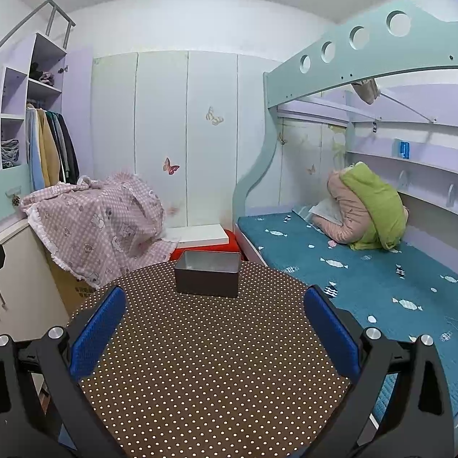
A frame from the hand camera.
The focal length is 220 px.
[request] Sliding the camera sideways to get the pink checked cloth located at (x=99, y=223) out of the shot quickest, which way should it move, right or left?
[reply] Right.
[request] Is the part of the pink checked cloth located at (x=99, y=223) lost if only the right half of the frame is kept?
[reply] Yes.
